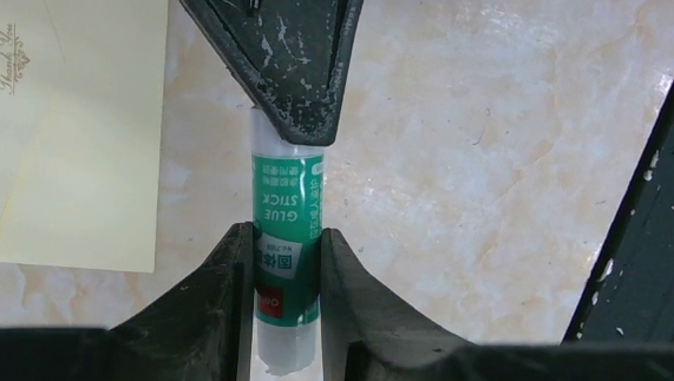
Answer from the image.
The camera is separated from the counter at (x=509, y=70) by 28.6 cm.
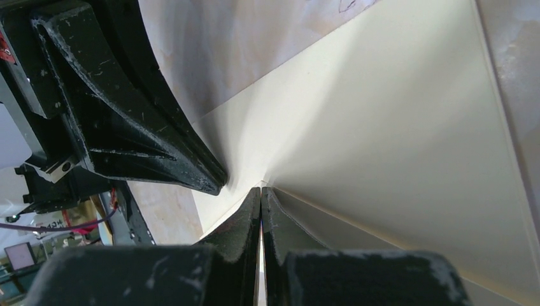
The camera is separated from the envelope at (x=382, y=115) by 9.1 cm.
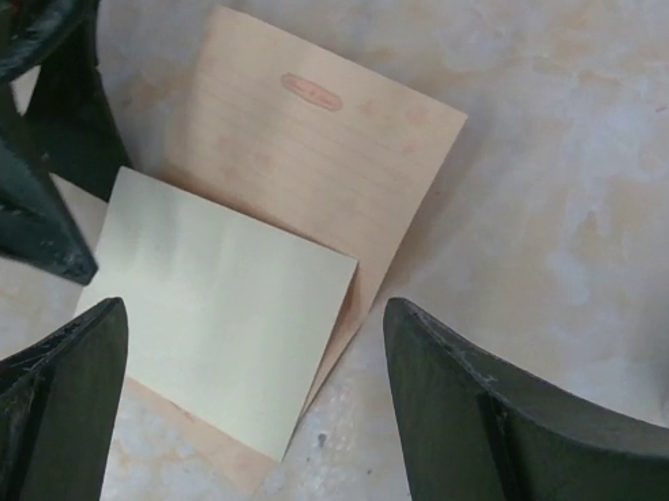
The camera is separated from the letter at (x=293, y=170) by 28.6 cm.
